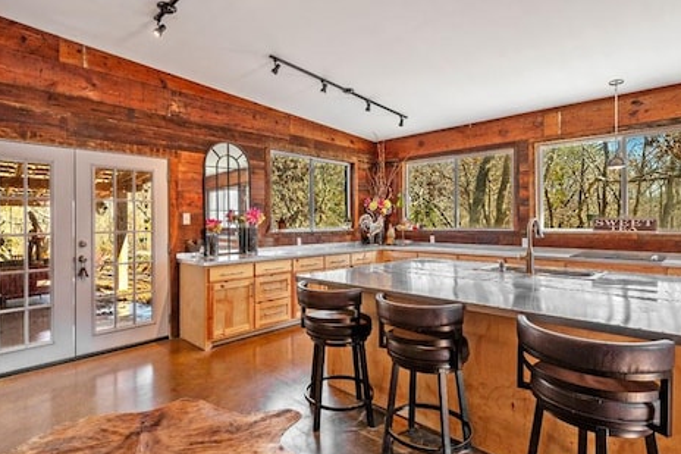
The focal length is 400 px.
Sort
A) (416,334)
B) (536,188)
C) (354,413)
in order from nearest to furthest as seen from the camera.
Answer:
(416,334) < (354,413) < (536,188)

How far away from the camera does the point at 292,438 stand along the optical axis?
2.42m

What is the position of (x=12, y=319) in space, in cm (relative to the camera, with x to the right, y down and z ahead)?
(-286, 80, 338)

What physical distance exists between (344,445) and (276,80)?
367cm

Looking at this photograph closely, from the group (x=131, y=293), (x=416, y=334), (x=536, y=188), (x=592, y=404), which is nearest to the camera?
(x=592, y=404)

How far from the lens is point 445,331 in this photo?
2059 mm

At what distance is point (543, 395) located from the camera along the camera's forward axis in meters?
1.63

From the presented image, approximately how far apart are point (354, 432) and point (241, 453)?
695mm

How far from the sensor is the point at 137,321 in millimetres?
4158

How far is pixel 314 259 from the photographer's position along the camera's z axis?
5094 millimetres

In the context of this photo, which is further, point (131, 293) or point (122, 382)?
point (131, 293)

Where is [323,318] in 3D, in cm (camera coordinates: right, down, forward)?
(-12, 58, 257)

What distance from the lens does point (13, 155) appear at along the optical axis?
3.36 metres

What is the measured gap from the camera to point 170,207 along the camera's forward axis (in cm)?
441

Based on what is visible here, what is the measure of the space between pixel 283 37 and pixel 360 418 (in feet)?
10.3

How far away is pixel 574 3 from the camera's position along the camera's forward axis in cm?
286

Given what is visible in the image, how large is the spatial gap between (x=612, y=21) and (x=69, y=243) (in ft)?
16.2

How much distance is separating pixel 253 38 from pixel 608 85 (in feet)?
12.1

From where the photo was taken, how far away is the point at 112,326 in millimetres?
3975

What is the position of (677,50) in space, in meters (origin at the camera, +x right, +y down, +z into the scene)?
(2.87, -1.51, 3.53)

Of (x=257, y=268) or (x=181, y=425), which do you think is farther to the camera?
(x=257, y=268)

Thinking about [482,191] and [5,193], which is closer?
[5,193]

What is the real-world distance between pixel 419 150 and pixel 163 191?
386 cm
